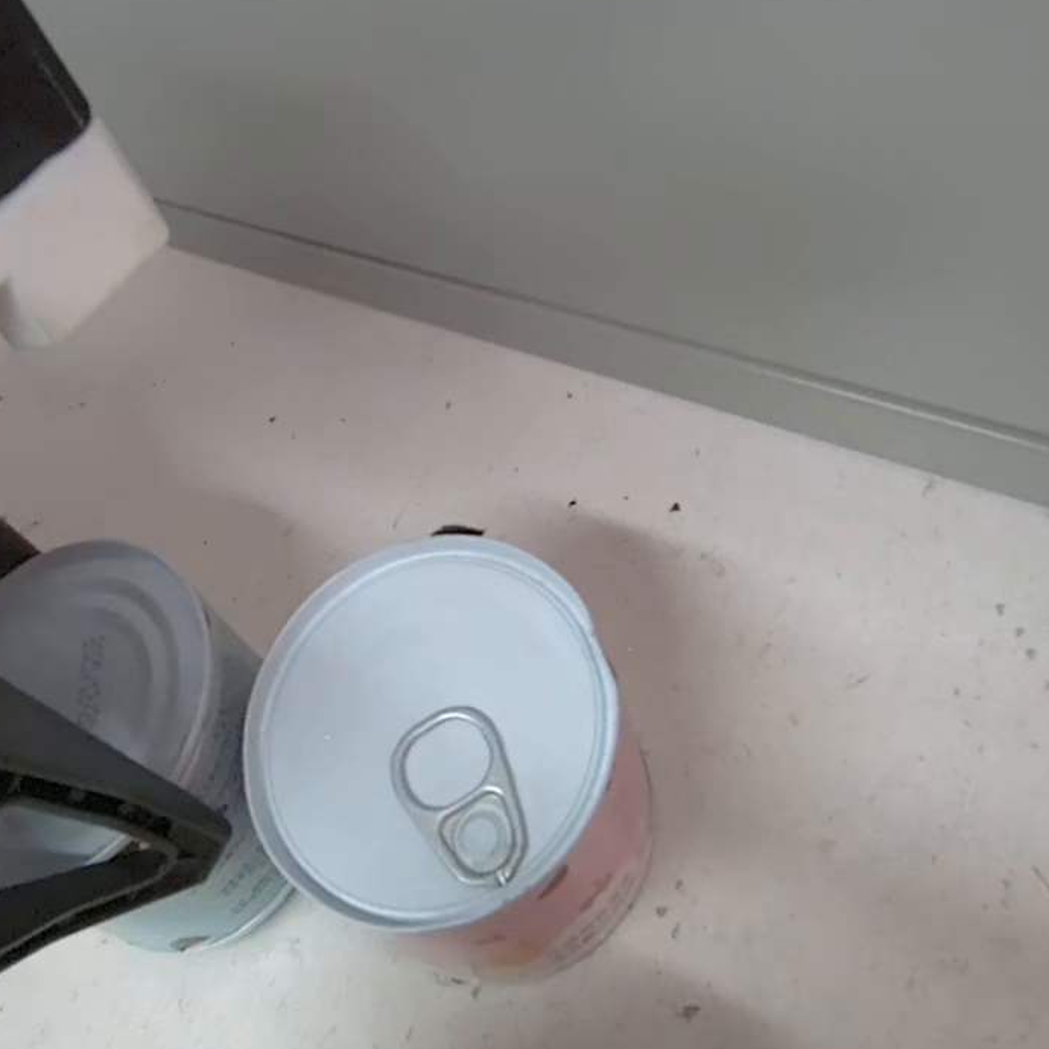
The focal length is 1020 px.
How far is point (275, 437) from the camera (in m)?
0.319
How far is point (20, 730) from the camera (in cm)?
15.7
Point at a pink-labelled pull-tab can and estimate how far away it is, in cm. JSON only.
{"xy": [444, 756], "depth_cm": 19.4}
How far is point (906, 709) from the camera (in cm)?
22.7
